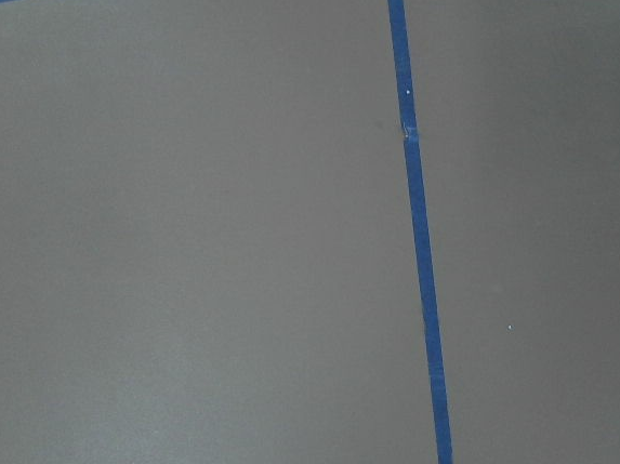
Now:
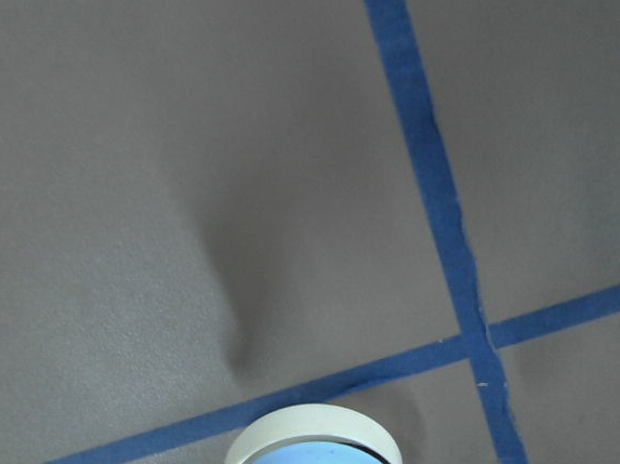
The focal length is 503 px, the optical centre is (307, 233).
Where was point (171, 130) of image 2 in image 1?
[339, 383]
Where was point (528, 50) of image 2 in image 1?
[490, 389]
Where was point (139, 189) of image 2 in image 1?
[318, 403]
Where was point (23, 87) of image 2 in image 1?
[288, 352]
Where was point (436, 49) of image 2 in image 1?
[453, 379]
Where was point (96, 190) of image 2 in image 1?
[300, 398]
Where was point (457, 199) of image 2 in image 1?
[452, 443]
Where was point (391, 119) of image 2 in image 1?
[429, 402]
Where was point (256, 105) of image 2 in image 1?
[376, 382]
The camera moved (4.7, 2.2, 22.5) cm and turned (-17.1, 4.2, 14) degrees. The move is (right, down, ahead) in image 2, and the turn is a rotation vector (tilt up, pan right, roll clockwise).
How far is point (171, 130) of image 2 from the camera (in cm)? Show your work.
In image 1: (339, 383)
Lens distortion: small
With the camera's turn undone = (339, 383) rotated by (17.1, -4.2, -14) degrees = (318, 223)
Shift in x = 318 − 171 = 147 px
Pixels from centre = 318 − 307 = 11 px
Depth = (focal length × move right − pixels from centre × move ahead) / shift = (503 × 4.7 − 11 × 22.5) / 147 = (2364.1 − 247.5) / 147 = 2116.6 / 147 = 14.4 cm
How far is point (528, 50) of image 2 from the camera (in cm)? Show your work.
In image 1: (490, 389)
Lens distortion: small
With the camera's turn undone = (490, 389) rotated by (17.1, -4.2, -14) degrees = (457, 193)
Shift in y = 193 − 50 = 143 px
Pixels from centre = 193 − 233 = -40 px
Depth = (focal length × move down − pixels from centre × move ahead) / shift = (503 × 2.2 − (-40) × 22.5) / 143 = (1106.6 − (-900)) / 143 = 2006.6 / 143 = 14.0 cm
